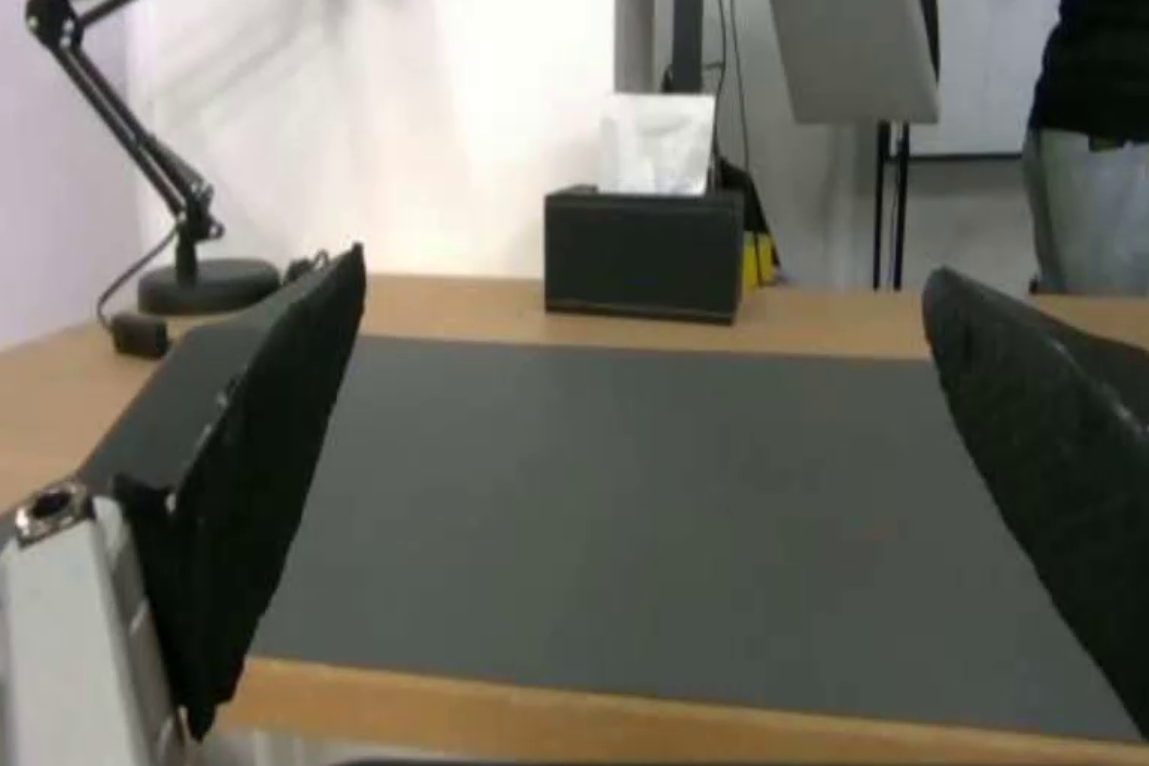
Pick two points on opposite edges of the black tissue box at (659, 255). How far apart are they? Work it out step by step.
Actual size ≈ 20.0 cm
Edges: (546, 252), (741, 258)
Size in pixels = √((741 - 546)² + (258 - 252)²) = 195 px
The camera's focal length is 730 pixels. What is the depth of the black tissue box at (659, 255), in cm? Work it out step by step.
Distance from the camera = focal length · actual size / size in pixels = 730 · 20.0 / 195 = 74.9 cm
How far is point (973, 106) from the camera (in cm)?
275.8
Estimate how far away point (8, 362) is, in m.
0.607
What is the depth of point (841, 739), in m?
0.259
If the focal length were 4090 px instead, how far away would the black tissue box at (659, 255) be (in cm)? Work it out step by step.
Distance from the camera = focal length · actual size / size in pixels = 4090 · 20.0 / 195 = 419.5 cm
